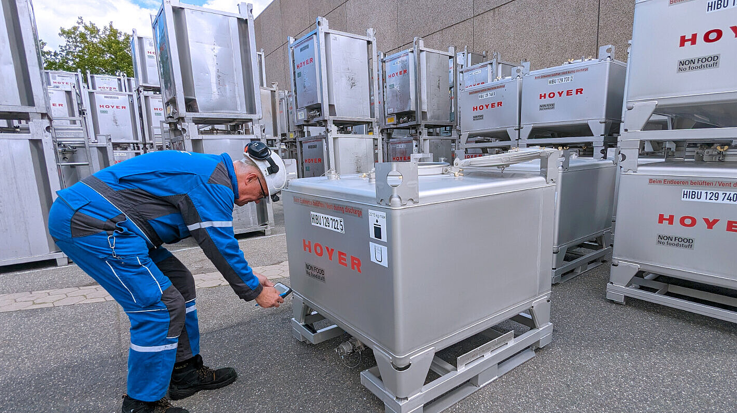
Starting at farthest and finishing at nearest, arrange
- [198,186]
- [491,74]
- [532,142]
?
[491,74], [532,142], [198,186]

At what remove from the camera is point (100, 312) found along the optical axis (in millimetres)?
3064

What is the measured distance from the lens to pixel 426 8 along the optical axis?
1036cm

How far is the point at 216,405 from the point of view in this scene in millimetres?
1907

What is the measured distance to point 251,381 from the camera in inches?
82.2

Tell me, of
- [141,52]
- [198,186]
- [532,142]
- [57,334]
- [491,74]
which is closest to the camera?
[198,186]

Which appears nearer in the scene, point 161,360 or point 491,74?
point 161,360

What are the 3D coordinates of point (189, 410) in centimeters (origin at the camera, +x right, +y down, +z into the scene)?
(-95, 109, 189)

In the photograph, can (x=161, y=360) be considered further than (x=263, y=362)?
No

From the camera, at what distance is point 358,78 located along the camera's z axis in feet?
21.5

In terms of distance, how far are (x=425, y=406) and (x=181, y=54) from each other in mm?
5288

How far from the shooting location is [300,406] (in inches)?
72.6

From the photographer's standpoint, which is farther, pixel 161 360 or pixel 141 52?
pixel 141 52

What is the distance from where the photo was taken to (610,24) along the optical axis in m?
6.46

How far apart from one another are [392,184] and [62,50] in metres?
26.8

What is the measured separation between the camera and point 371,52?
670 cm

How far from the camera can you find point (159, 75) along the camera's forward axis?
17.1 feet

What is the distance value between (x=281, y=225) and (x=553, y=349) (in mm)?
5053

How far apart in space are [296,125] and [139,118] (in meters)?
5.68

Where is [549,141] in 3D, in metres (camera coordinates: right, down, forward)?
(2.53, -0.91, 4.87)

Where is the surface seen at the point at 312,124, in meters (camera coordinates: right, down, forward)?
(-1.07, -1.57, 6.72)

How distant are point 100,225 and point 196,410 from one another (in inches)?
42.3

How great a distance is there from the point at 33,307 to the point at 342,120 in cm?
485
